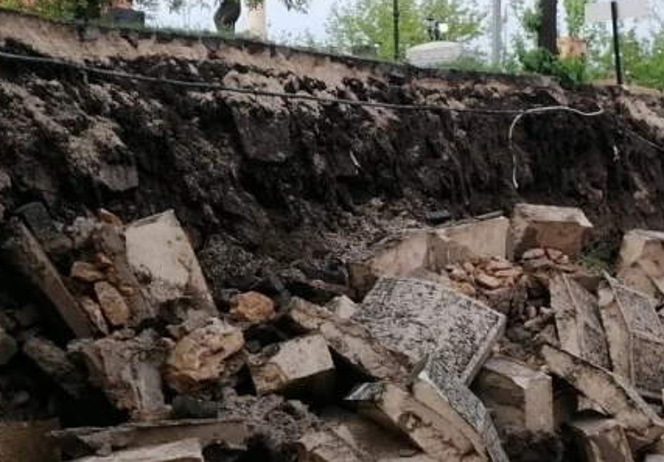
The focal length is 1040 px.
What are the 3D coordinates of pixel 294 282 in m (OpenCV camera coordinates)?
(-0.19, 0.27, 5.47)

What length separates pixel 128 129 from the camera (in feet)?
18.5

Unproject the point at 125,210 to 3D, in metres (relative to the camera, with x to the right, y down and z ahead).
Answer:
(-1.05, -0.10, 5.42)

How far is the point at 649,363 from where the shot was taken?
244 inches

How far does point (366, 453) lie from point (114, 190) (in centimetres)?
208

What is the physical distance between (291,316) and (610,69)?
872 inches

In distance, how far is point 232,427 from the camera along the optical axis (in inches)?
156

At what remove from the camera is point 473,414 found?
4378mm

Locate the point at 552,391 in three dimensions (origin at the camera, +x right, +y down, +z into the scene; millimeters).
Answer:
(1131, 822, 5283)

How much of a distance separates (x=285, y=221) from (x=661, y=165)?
4.75 metres

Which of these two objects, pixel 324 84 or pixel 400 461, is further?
pixel 324 84

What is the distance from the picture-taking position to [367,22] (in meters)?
36.0

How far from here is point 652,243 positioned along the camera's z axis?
790 cm

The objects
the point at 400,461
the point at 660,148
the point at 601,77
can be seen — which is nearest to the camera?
the point at 400,461

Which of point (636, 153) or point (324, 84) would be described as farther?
point (636, 153)

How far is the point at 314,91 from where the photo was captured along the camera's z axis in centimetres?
689

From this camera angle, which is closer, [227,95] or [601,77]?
[227,95]

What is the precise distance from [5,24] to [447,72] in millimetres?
3777

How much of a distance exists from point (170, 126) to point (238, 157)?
485mm

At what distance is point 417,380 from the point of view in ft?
13.8

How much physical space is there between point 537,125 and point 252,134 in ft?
10.3

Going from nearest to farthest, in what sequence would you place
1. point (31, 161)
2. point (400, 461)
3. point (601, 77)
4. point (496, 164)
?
point (400, 461) → point (31, 161) → point (496, 164) → point (601, 77)

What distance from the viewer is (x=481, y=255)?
265 inches
